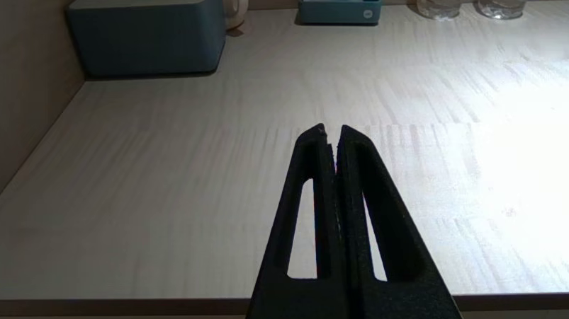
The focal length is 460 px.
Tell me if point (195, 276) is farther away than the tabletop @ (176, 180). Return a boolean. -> false
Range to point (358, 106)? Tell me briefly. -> Around 49.6 cm.
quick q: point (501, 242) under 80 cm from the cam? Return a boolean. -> true
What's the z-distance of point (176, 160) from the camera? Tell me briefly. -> It's 43.9 cm away.
